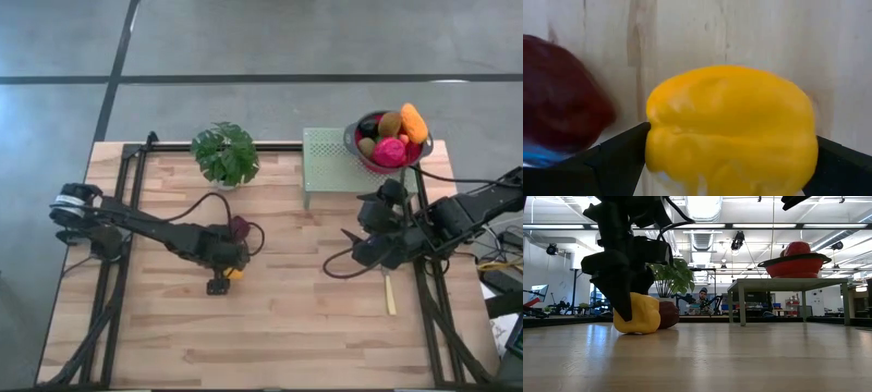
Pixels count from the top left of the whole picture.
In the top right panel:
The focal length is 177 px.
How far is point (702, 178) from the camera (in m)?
0.068
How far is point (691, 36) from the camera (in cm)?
13.1
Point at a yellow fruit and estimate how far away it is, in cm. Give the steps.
Position in the image: (730, 130)
Edge pixels: (649, 130), (814, 130)
Size in pixels = 814 - 649 = 165 px
True size ≈ 6.9 cm
Distance from the camera = focal length * true size / size in pixels = 177 * 6.9 / 165 = 7.4 cm
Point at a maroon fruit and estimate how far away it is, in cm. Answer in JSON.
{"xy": [561, 98], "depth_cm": 9.7}
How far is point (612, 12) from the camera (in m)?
0.133
